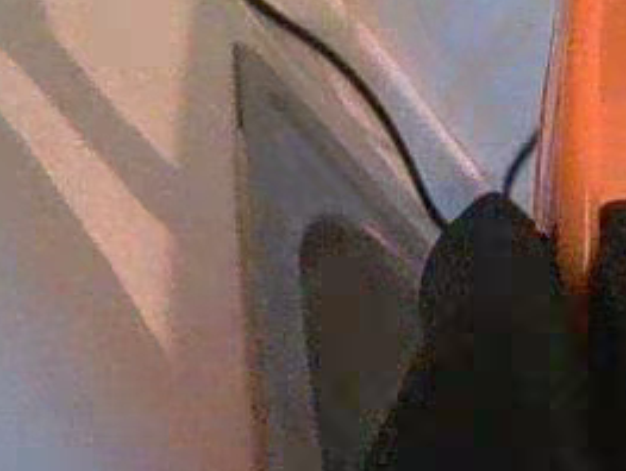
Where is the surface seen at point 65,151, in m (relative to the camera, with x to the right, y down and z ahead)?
(-0.064, -0.022, 0.267)

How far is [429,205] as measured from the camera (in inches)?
22.42

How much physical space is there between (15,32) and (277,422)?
0.13 meters

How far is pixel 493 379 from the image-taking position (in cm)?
6.7

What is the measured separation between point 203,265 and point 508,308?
9.13 inches

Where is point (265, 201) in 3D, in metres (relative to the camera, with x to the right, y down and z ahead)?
(-0.017, -0.013, 0.371)

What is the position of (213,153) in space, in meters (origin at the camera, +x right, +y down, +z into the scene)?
(-0.035, -0.030, 0.358)

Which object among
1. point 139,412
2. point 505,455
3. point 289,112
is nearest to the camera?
point 505,455

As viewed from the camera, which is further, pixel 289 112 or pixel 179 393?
pixel 289 112

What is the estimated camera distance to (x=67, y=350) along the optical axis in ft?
0.71

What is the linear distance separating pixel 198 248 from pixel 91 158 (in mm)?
45

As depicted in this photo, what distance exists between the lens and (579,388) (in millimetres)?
69

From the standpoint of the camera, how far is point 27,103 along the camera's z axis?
26.4 centimetres

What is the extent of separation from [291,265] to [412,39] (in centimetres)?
21.9

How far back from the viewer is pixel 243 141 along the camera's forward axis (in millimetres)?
384

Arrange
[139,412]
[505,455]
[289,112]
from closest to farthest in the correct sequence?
1. [505,455]
2. [139,412]
3. [289,112]

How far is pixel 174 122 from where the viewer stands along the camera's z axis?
34.2 cm

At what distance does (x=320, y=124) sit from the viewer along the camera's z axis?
0.47m

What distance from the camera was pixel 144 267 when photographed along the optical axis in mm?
267

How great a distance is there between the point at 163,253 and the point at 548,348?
0.719 feet

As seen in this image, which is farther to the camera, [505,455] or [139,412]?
[139,412]
